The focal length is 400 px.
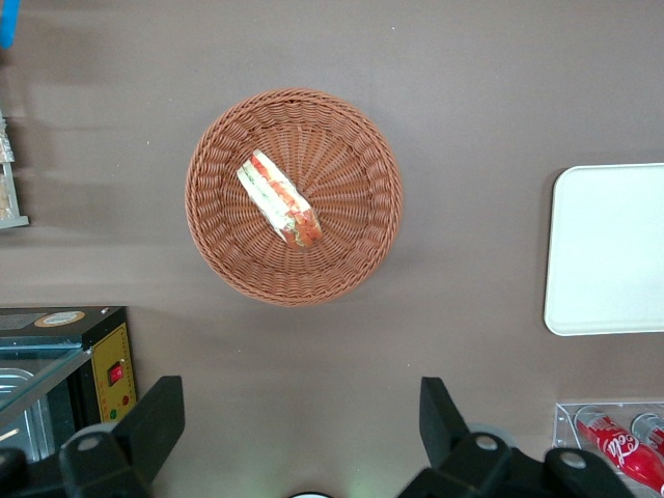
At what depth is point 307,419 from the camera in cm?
67.7

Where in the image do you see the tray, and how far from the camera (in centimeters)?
[612, 250], 61.6 centimeters

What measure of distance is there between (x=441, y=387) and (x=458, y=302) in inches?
20.65

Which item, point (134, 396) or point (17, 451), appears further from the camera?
point (134, 396)

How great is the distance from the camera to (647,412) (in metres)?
0.668

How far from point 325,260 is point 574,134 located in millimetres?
408

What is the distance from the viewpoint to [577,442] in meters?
0.666

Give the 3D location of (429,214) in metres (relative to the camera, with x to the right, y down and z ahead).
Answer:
(0.141, -0.060, 0.605)

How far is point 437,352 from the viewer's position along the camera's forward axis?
65.2 cm

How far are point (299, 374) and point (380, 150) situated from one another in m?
0.375

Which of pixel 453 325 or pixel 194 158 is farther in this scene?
pixel 453 325

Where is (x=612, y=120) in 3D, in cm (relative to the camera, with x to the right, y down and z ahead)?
(40.2, -19.3, 57.8)

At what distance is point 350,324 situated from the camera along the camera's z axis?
2.102 ft

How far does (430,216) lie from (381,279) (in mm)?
121

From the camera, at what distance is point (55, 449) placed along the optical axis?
1.730ft

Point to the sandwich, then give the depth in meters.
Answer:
(279, 197), 0.494 meters

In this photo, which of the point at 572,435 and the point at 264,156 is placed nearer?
the point at 264,156

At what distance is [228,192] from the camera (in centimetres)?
58.3

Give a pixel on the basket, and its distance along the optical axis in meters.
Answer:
(224, 250), 0.580 meters

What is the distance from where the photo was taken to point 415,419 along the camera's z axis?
0.678 metres
